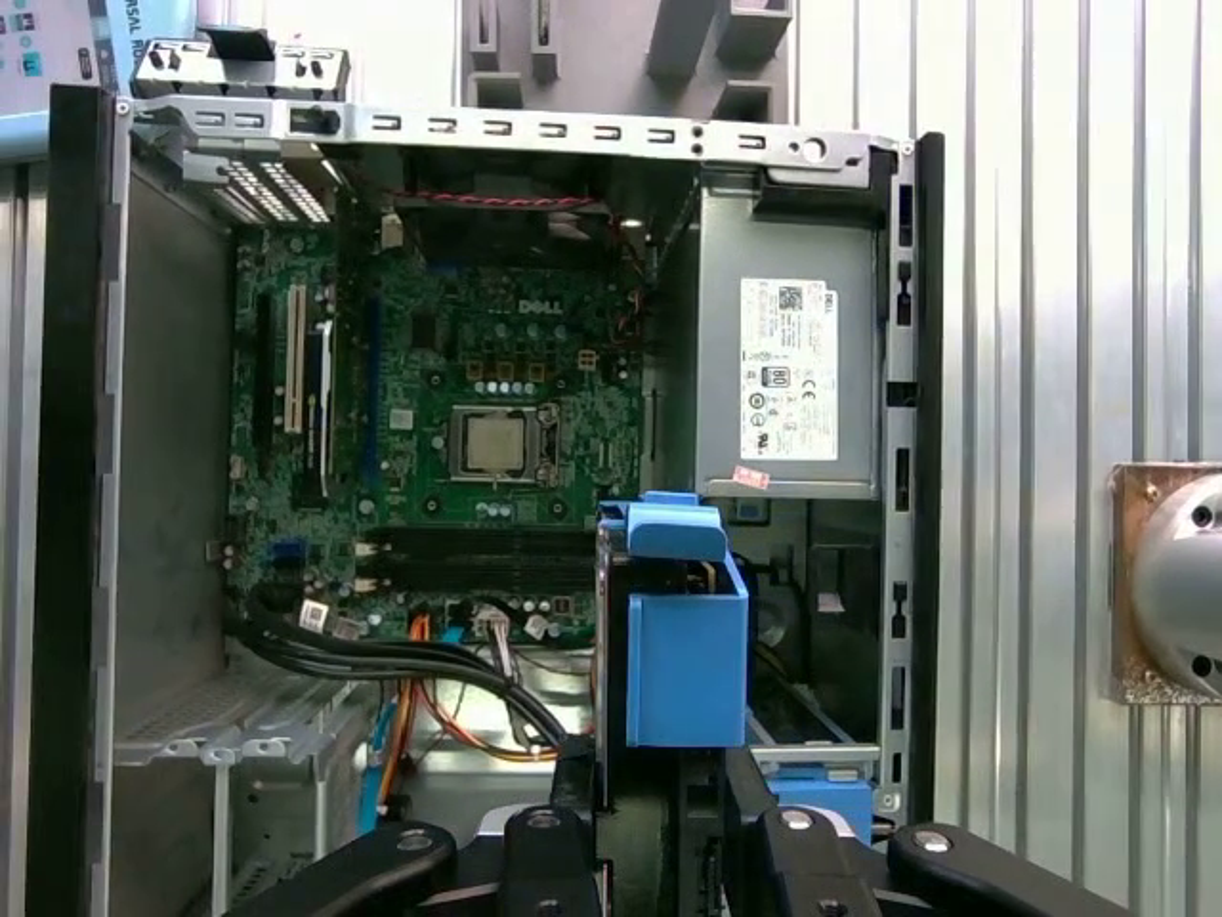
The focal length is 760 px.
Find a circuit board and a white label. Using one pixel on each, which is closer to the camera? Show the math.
Circuit board: at (426, 409), depth: about 45.1 cm
White label: at (791, 400), depth: about 32.4 cm
Compare the depths: 32.4 < 45.1
Closer: white label
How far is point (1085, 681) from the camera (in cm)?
49.8
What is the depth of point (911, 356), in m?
0.318
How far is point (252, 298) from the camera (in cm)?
44.5
